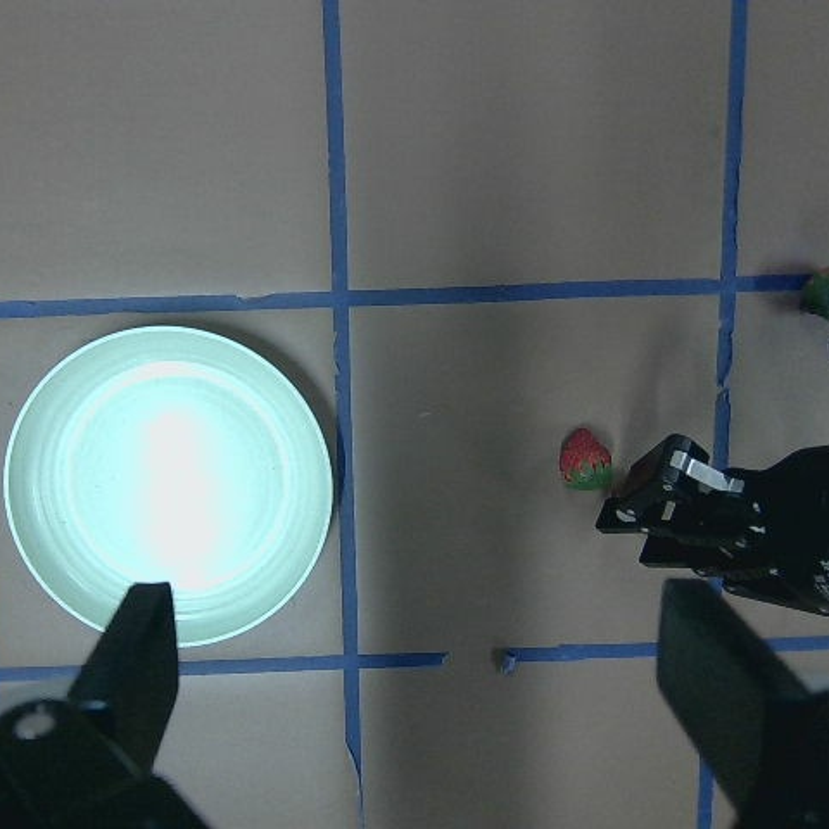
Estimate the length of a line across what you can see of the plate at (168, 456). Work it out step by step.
Actual span ≈ 19.8 cm
Edges: (7, 451), (330, 515)
Span in the image = √((330 − 7)² + (515 − 451)²) = 329 px
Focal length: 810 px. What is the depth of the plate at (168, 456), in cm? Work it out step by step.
Distance = focal length × actual span ÷ span in the image = 810 × 19.8 ÷ 329 = 48.7 cm
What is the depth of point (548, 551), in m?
0.519
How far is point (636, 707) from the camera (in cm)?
53.8
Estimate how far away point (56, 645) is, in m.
0.522
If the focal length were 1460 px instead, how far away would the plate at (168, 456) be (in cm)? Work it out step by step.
Distance = focal length × actual span ÷ span in the image = 1460 × 19.8 ÷ 329 = 87.9 cm
